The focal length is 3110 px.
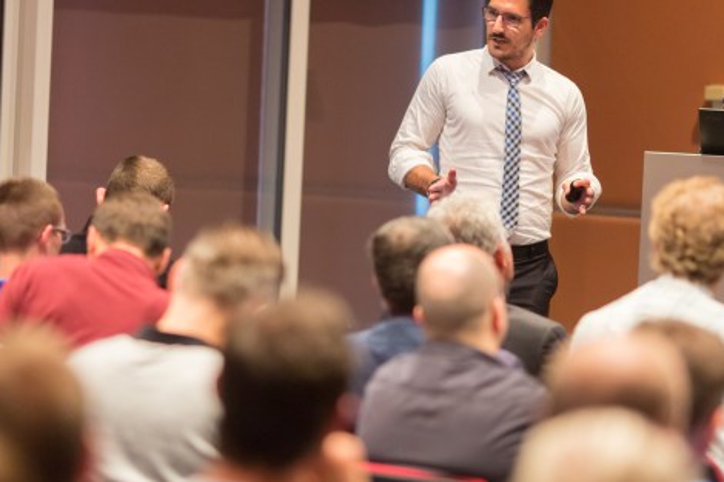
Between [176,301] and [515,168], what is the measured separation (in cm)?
475

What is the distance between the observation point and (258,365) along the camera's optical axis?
13.0 feet

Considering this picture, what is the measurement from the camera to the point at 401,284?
22.5ft

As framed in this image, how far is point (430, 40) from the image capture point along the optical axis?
1344cm

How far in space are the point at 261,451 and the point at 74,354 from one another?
77.8 inches

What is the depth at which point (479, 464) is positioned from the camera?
546 cm

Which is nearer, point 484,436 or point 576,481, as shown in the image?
point 576,481

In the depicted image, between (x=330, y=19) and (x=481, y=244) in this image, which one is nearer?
(x=481, y=244)

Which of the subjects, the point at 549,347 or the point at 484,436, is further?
the point at 549,347

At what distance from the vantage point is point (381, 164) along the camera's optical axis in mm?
13431

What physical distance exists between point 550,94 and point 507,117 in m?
0.20

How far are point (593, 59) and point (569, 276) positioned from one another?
90 centimetres

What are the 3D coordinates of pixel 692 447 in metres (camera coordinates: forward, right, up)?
(4.84, 0.51, -0.32)

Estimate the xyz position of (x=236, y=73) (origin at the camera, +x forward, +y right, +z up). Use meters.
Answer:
(13.13, -0.53, 0.71)

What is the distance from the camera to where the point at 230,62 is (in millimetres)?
13106

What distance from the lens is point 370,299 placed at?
1340 centimetres

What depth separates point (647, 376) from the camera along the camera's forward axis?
4061mm

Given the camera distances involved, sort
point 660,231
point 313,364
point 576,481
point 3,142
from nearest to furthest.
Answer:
point 576,481, point 313,364, point 660,231, point 3,142

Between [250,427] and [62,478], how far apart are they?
63 centimetres

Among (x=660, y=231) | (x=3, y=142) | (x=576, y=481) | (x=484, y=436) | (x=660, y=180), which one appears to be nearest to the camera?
(x=576, y=481)

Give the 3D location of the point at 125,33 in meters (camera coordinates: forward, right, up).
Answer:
(12.81, -0.97, 0.86)

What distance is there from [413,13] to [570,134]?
105 inches

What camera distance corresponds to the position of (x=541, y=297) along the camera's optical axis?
10476 mm
